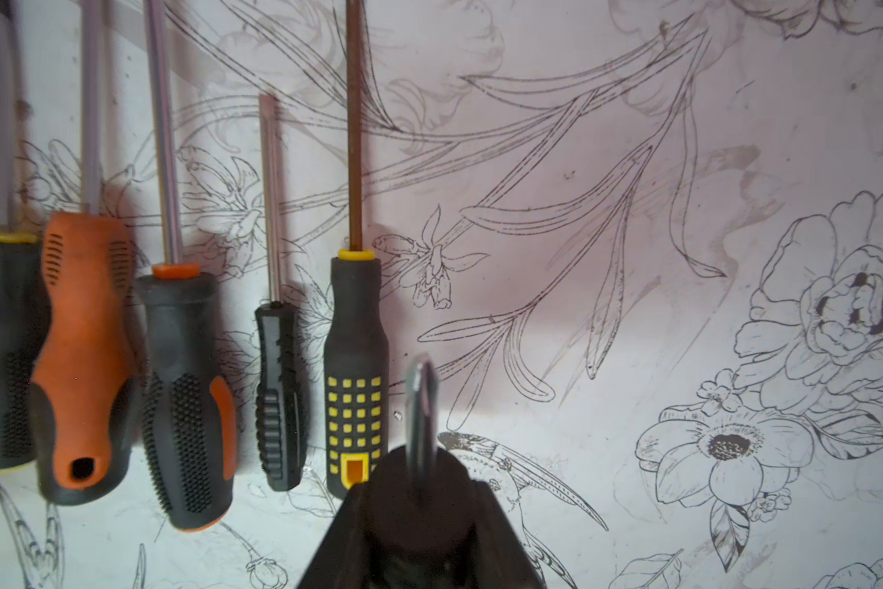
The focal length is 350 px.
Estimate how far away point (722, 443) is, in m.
0.181
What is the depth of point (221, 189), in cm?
13.2
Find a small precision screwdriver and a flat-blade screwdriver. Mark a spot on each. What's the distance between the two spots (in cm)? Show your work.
Small precision screwdriver: pixel (280, 402), depth ≈ 13.8 cm
Flat-blade screwdriver: pixel (87, 383), depth ≈ 12.1 cm
Gap in the image plane ≈ 6.2 cm
Depth gap = 13.8 - 12.1 = 1.7 cm
Straight-line distance = sqrt(gap in the image plane^2 + depth gap^2) = sqrt(6.2^2 + 1.7^2) = 6.4 cm
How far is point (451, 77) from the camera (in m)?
0.128
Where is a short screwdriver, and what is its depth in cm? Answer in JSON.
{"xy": [187, 428], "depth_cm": 12.6}
